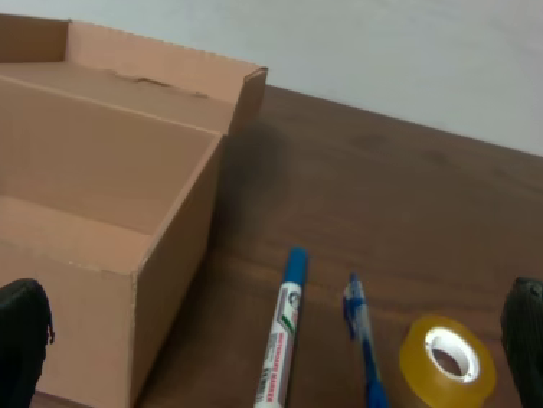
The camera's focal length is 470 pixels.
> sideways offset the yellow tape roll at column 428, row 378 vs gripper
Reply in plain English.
My estimate is 92 mm to the right.
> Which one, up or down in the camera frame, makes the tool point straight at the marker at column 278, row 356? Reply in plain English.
Needs to go down.
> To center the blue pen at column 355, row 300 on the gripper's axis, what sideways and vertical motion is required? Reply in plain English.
It's 56 mm to the right and 160 mm down in the gripper's frame.
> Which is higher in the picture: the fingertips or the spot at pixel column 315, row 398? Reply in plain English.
In the picture, the fingertips appear higher than the spot at pixel column 315, row 398.
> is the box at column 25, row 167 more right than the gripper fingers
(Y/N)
N.
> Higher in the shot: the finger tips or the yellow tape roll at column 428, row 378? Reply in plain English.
The finger tips are higher in the shot.
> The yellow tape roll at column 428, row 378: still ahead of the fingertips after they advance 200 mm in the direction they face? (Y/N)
N.
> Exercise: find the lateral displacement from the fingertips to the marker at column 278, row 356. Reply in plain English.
3 mm to the right, roughly.
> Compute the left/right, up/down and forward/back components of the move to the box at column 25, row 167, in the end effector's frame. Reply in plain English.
In the end effector's own frame, reaching the box at column 25, row 167 takes a move of 181 mm to the left, 83 mm down and 228 mm forward.
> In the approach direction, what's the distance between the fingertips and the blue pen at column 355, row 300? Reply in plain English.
It's 178 mm.
